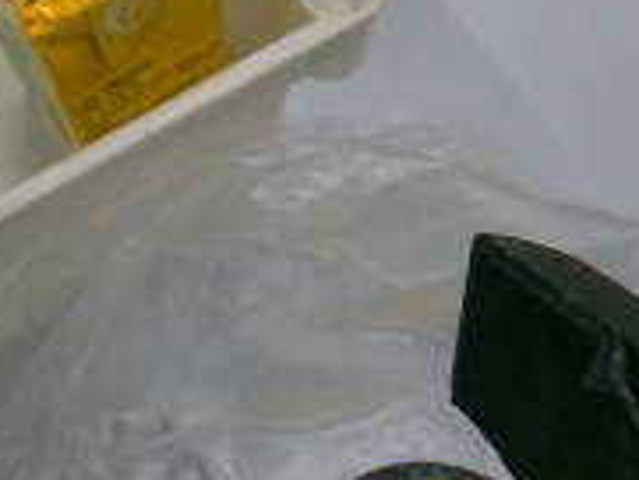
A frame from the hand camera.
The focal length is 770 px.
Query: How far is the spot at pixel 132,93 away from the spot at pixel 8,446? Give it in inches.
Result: Roughly 4.0 in.
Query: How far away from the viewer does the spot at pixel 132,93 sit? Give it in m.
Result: About 0.165 m.
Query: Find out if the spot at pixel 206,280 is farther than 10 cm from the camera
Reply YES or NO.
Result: YES.
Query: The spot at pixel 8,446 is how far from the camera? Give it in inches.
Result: The camera is 7.6 in from the spot at pixel 8,446.
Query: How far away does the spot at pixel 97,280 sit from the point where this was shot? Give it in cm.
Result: Somewhere near 18.0 cm.
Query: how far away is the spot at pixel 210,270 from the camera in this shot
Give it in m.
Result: Its depth is about 0.203 m.
